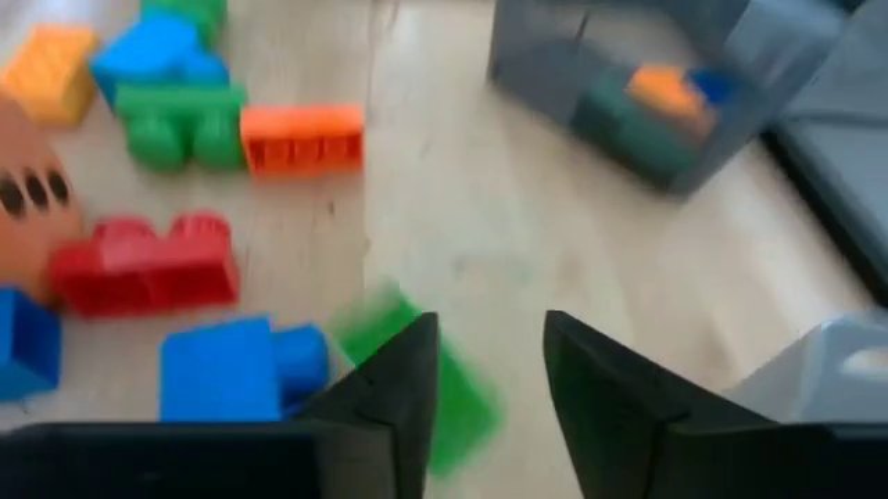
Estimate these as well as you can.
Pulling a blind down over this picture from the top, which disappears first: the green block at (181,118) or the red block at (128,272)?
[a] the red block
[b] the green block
b

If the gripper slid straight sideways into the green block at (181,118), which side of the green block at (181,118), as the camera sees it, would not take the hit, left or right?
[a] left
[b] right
a

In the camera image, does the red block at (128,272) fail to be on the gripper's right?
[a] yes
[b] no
a

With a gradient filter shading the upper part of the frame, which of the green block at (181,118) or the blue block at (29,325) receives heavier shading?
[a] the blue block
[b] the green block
b

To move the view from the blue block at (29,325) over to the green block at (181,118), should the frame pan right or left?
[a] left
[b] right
b

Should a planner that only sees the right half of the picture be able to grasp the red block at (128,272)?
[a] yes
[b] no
b

